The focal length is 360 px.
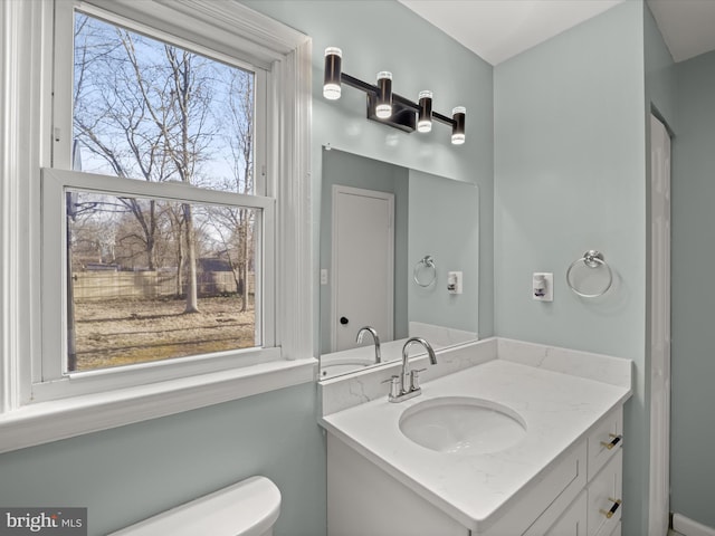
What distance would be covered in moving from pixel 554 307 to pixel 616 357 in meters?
0.32

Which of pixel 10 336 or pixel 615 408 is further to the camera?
pixel 615 408

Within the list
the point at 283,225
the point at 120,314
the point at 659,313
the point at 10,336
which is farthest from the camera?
the point at 659,313

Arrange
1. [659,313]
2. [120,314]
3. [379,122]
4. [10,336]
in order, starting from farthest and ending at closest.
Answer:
[659,313]
[379,122]
[120,314]
[10,336]

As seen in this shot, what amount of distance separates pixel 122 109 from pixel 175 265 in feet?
1.44

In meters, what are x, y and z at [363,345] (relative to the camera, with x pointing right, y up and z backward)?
(0.02, -0.31, -1.41)

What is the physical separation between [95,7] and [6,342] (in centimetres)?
85

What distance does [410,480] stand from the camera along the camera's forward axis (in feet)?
2.89

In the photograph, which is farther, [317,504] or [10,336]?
[317,504]

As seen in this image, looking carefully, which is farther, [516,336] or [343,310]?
[516,336]

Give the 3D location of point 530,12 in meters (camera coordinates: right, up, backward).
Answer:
(0.77, 1.14, -1.61)

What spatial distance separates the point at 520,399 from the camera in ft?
4.55

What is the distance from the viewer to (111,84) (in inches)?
37.6

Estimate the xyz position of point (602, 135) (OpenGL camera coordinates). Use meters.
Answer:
(1.09, 0.59, -1.59)

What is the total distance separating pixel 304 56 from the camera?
47.5 inches

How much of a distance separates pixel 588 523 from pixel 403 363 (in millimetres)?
789

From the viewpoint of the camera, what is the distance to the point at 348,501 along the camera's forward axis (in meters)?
1.16

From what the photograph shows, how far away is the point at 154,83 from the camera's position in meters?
1.03

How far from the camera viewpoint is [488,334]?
1954 mm

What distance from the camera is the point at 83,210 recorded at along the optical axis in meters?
0.91

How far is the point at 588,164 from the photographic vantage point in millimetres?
1642

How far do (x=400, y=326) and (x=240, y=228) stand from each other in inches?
30.7

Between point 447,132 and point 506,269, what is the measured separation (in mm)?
795
